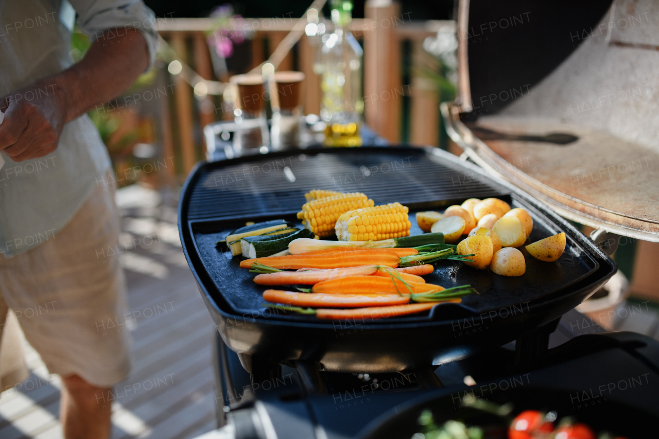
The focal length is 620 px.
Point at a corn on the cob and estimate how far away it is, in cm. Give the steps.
Location: (330, 211)
Endpoints: (301, 223), (367, 196)
Apparent size = √((367 − 301)² + (223 − 196)²) = 71 px
Physical size ≈ 8.9 cm
Depth = focal length × physical size ÷ apparent size = 620 × 8.9 ÷ 71 = 77.7 cm
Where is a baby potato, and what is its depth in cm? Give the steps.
Location: (548, 248)
Endpoints: (529, 253), (565, 242)
Apparent size = √((565 − 529)² + (253 − 242)²) = 38 px
Physical size ≈ 4.2 cm
Depth = focal length × physical size ÷ apparent size = 620 × 4.2 ÷ 38 = 68.5 cm
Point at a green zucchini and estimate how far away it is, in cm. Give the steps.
Location: (273, 244)
Endpoints: (243, 253), (313, 232)
Apparent size = √((313 − 243)² + (253 − 232)²) = 73 px
Physical size ≈ 8.4 cm
Depth = focal length × physical size ÷ apparent size = 620 × 8.4 ÷ 73 = 71.3 cm
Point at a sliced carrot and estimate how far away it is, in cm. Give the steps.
Location: (329, 260)
Endpoints: (240, 263), (397, 257)
Apparent size = √((397 − 240)² + (263 − 257)²) = 157 px
Physical size ≈ 17.7 cm
Depth = focal length × physical size ÷ apparent size = 620 × 17.7 ÷ 157 = 69.9 cm
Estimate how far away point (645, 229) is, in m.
0.678
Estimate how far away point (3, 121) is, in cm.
68.0
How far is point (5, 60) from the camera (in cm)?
80.4
